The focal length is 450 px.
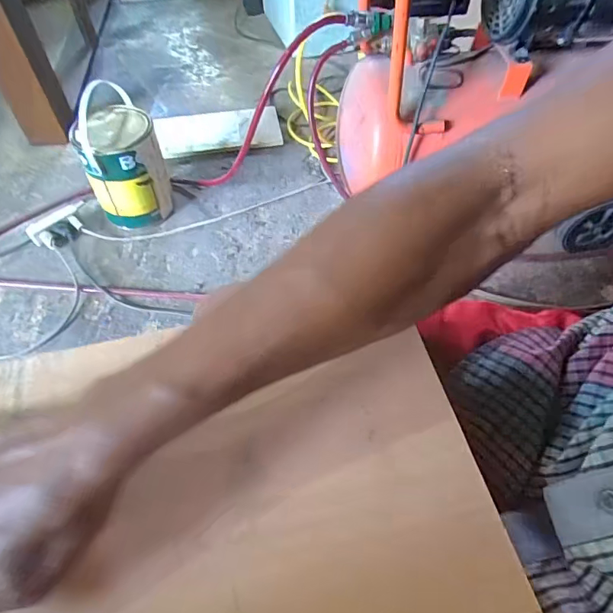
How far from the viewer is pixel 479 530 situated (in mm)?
234

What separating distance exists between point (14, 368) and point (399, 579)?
256mm

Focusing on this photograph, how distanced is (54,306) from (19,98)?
57.2cm

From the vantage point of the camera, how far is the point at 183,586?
22.0cm

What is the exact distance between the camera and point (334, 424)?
0.264 m

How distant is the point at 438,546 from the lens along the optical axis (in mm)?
231

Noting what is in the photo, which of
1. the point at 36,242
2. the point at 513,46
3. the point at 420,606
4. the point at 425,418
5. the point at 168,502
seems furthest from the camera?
the point at 36,242

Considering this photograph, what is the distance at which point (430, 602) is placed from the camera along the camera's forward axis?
0.713ft

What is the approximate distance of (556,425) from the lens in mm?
322

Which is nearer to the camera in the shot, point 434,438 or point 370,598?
point 370,598

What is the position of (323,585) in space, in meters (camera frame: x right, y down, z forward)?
(0.008, 0.136, 0.221)

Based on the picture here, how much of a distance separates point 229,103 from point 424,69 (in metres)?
0.738

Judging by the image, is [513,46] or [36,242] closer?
[513,46]

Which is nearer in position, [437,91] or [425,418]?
[425,418]

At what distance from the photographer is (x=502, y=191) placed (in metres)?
0.198

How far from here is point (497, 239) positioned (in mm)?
207

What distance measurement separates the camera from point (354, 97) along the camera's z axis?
81.0 cm

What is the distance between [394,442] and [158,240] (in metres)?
0.883

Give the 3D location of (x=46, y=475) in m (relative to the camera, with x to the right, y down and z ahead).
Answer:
(-0.110, 0.071, 0.191)

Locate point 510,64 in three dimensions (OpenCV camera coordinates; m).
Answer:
(0.344, -0.408, 0.766)

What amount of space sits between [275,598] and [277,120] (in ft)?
3.899

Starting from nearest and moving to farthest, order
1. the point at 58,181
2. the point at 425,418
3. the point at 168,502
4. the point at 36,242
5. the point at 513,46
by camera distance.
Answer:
1. the point at 168,502
2. the point at 425,418
3. the point at 513,46
4. the point at 36,242
5. the point at 58,181

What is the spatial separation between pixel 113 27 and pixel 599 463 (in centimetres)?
201.0
